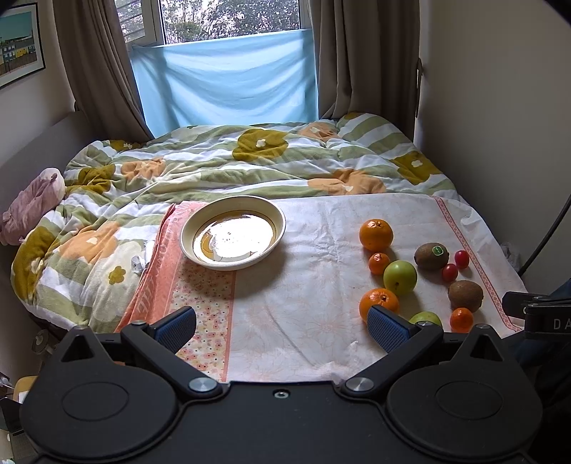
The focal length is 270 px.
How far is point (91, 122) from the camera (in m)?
1.269
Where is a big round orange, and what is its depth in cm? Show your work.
Position in the image: (375, 232)
Opposite edges: (365, 221), (386, 248)
Span in pixels = √((386 − 365)² + (248 − 221)²) = 34 px
True span ≈ 5.9 cm
Depth = focal length × true span ÷ span in pixels = 270 × 5.9 ÷ 34 = 46.9 cm
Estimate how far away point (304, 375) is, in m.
0.310
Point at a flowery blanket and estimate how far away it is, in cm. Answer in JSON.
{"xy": [74, 274], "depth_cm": 67.1}
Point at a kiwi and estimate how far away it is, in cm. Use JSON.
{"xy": [464, 293], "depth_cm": 33.5}
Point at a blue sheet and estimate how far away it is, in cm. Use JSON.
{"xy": [260, 77], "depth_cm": 139.9}
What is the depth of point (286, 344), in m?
0.346
